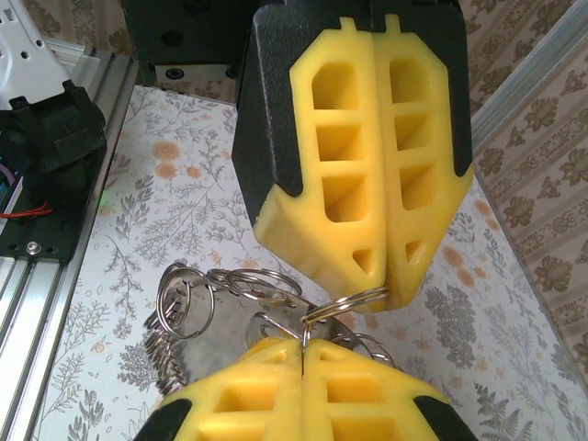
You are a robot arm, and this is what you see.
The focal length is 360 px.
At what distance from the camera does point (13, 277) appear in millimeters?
roughly 371 mm
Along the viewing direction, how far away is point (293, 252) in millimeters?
roughly 88 mm
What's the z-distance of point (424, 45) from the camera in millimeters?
roughly 83 mm
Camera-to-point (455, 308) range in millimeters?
roughly 546 mm
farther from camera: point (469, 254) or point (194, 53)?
point (469, 254)
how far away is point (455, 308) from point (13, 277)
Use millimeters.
roughly 572 mm
